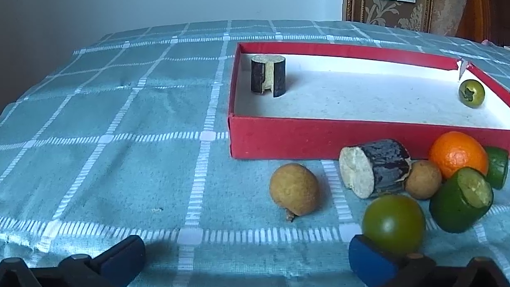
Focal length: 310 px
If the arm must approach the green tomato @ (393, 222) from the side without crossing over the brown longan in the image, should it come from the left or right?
right
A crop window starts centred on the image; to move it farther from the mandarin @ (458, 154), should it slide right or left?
left
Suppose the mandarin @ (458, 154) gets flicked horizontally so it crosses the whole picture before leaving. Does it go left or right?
left
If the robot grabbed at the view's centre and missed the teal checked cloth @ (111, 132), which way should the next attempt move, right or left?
left
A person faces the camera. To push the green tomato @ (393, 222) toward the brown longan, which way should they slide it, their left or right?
right
